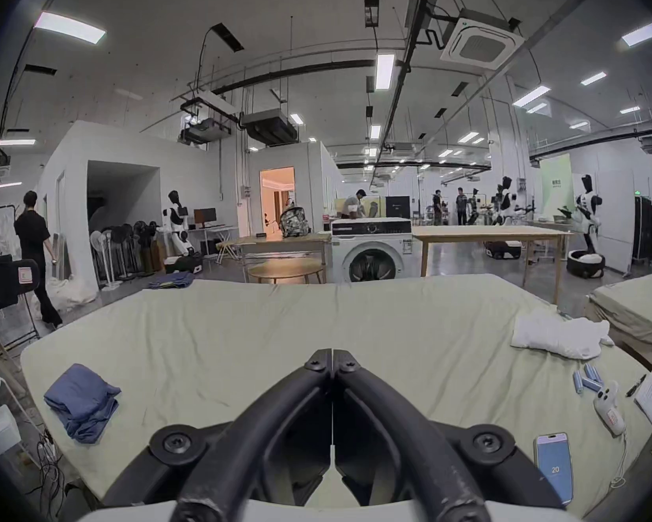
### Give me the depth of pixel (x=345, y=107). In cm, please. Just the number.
746.8

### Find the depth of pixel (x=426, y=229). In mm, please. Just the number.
1787

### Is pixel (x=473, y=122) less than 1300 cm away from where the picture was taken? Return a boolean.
True

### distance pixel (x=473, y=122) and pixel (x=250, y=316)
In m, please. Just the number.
8.896

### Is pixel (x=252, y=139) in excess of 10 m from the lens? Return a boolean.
False

